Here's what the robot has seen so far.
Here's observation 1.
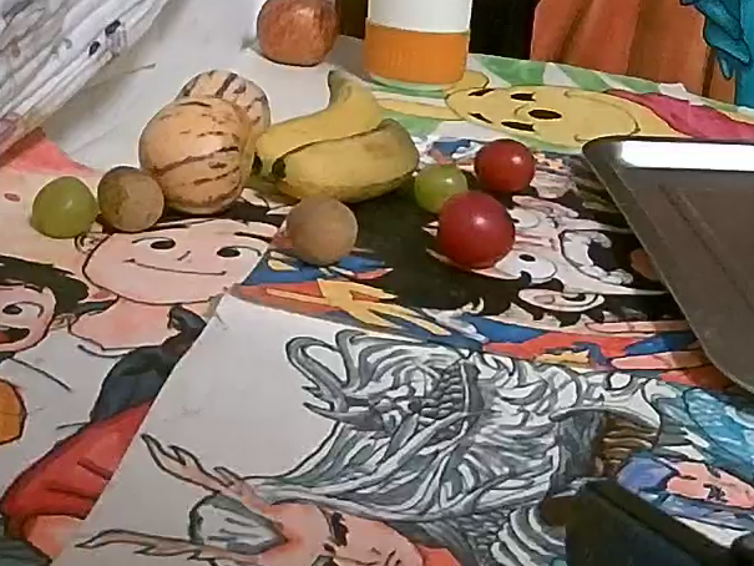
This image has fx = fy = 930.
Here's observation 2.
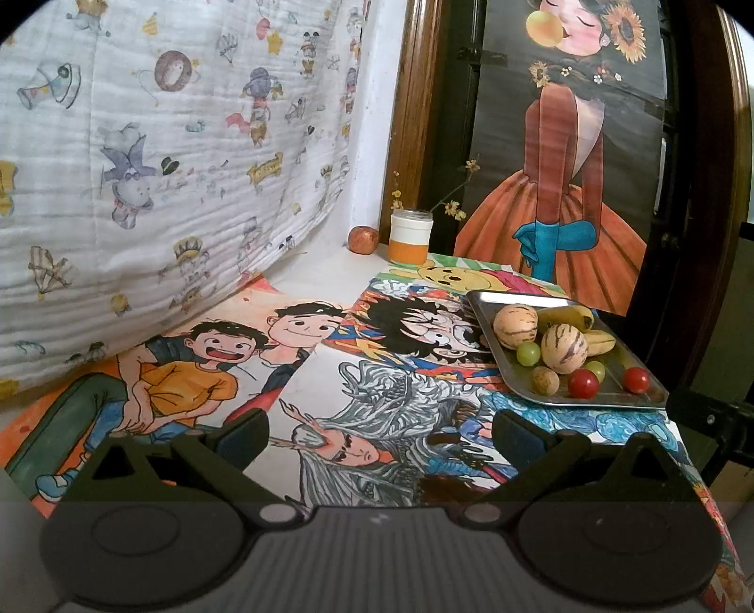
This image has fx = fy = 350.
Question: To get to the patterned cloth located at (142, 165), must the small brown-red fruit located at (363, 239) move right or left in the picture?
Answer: Left.

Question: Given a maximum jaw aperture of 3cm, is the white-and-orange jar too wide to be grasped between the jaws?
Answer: Yes.

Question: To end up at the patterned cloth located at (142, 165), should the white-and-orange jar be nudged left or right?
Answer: Left.

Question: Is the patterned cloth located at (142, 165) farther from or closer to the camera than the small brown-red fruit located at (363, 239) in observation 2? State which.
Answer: Closer.

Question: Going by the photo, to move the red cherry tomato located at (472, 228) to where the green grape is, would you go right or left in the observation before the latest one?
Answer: Left.

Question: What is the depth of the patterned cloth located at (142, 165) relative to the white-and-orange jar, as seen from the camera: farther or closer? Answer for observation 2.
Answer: Closer.

